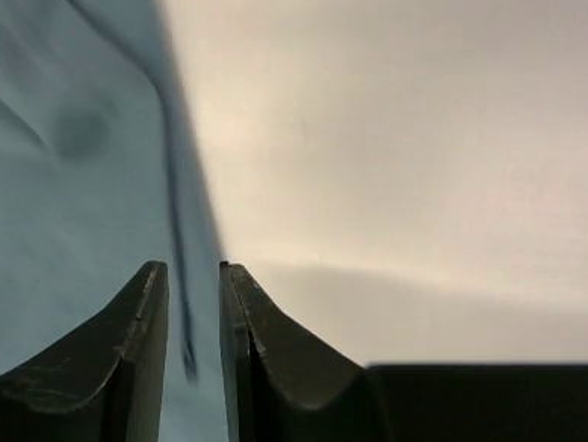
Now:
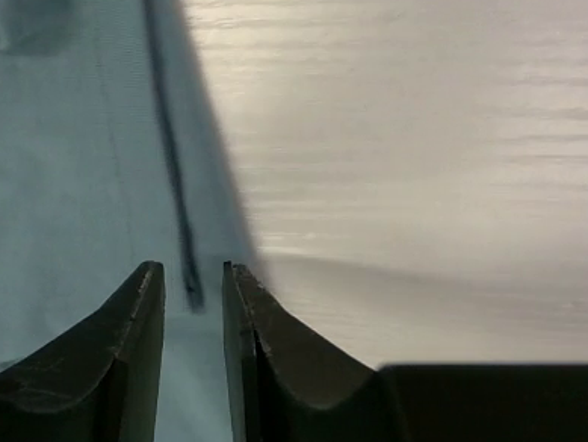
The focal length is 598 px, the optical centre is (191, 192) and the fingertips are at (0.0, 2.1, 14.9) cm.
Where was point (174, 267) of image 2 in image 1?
[175, 339]
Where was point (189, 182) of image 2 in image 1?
[191, 273]
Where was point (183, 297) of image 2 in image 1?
[181, 365]
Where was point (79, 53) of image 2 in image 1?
[108, 164]
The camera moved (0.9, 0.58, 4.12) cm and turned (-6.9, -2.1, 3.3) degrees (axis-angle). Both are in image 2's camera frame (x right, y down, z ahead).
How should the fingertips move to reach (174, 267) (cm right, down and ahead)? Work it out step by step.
Same point in image 1: (175, 339)
Lens distortion: small
With the camera's turn undone = (175, 339) rotated by (6.9, 2.1, -3.3) degrees = (203, 265)
Disparity in x = 203 - 174 = 29 px
Pixels from centre = 203 - 191 = 12 px
Depth = (focal length * move right - pixels from centre * move ahead) / disparity = (598 * 0.9 - 12 * 4.12) / 29 = (538.2 - 49.44) / 29 = 488.76 / 29 = 16.9 cm
Right of the camera = (x - centre x) * depth / focal length = (174 - 191) * 16.9 / 598 = -0.5 cm
Down from the camera = (y - centre y) * depth / focal length = (267 - 192) * 16.9 / 598 = 2.1 cm
From the fingertips = (right, down, depth) - fingertips = (-0.5, 2.1, 16.9) - (0.0, 2.1, 14.9) = (-0.5, 0.0, 2.0) cm
Between the fingers? maybe
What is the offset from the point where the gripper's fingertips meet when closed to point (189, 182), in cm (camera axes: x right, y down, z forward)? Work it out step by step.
Same point in image 1: (191, 273)
Lens distortion: small
With the camera's turn undone = (191, 273) rotated by (6.9, 2.1, -3.3) degrees = (215, 200)
Disparity in x = 215 - 189 = 26 px
Pixels from centre = 215 - 191 = 24 px
Depth = (focal length * move right - pixels from centre * move ahead) / disparity = (598 * 0.9 - 24 * 4.12) / 26 = (538.2 - 98.88) / 26 = 439.32 / 26 = 16.9 cm
Right of the camera = (x - centre x) * depth / focal length = (189 - 191) * 16.9 / 598 = -0.1 cm
Down from the camera = (y - centre y) * depth / focal length = (182 - 192) * 16.9 / 598 = -0.3 cm
From the fingertips = (right, down, depth) - fingertips = (-0.1, -0.3, 16.9) - (0.0, 2.1, 14.9) = (-0.1, -2.4, 2.0) cm
Between the fingers? no
